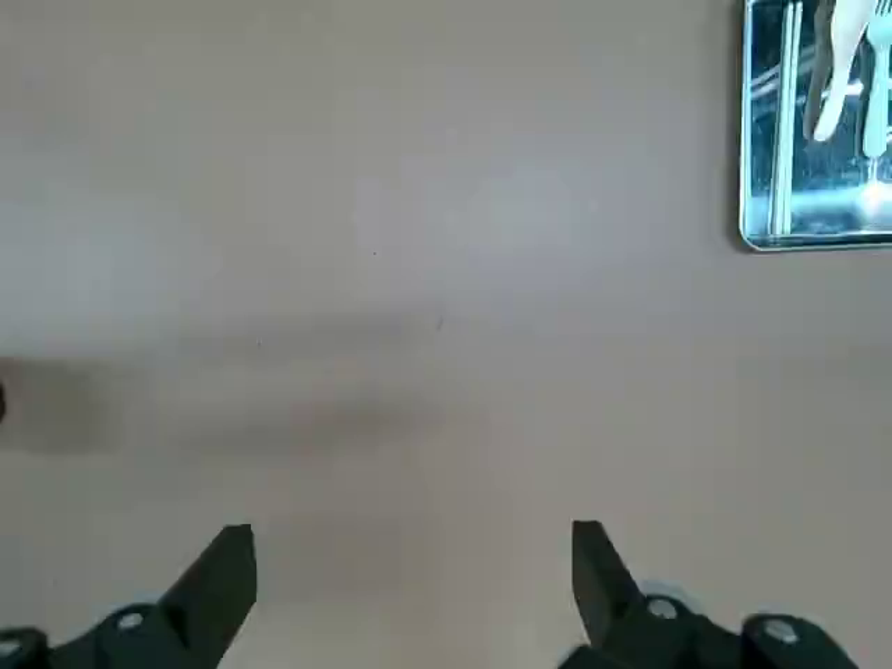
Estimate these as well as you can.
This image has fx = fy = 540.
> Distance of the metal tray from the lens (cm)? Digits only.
55.3
